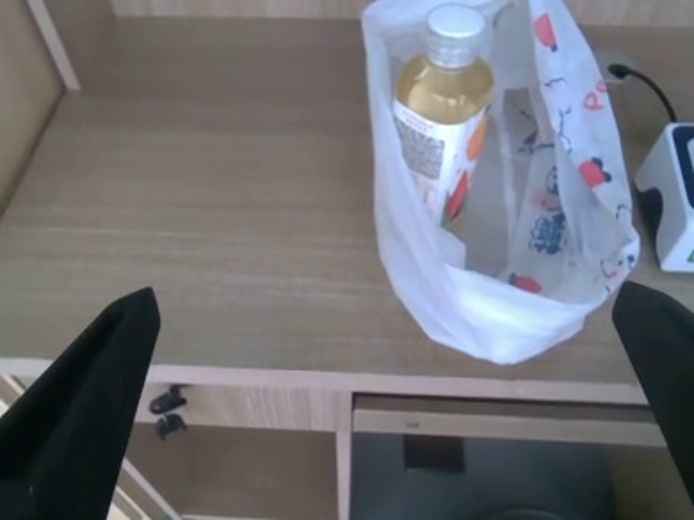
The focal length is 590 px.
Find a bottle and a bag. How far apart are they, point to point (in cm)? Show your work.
Bottle: at (445, 82), depth ~ 38.3 cm
Bag: at (545, 268), depth ~ 47.1 cm
Gap in the image plane ~ 14.8 cm
Depth gap = 47.1 - 38.3 = 8.8 cm
Distance = sqrt(gap in the image plane**2 + depth gap**2) = sqrt(14.8**2 + 8.8**2) = 17.2 cm
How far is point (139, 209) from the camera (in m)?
0.52
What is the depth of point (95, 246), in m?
0.50
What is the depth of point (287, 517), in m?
0.96
